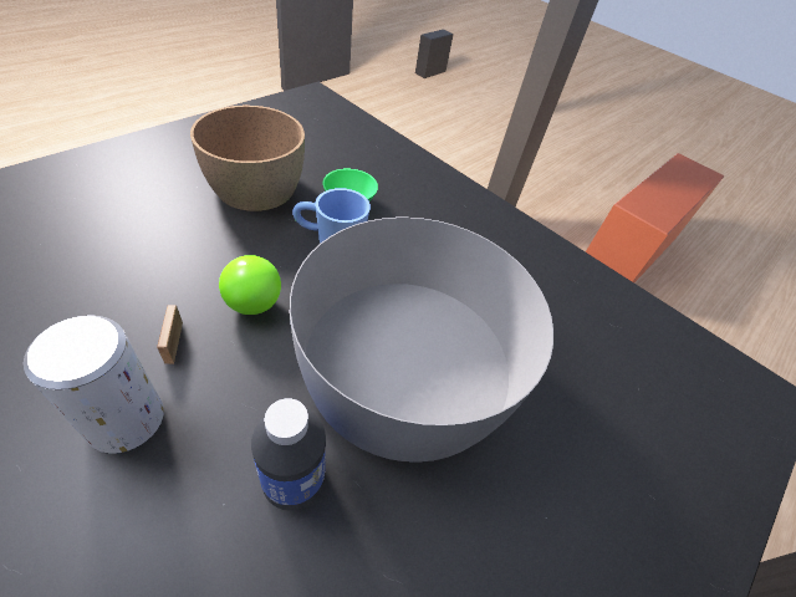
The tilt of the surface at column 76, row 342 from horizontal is 0°.
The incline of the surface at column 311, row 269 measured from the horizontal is 88°.
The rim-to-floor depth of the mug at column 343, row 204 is 5.7 cm.
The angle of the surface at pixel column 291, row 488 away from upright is 0°.
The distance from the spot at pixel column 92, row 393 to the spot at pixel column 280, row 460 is 14.7 cm.
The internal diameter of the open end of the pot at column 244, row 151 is 14.0 cm.
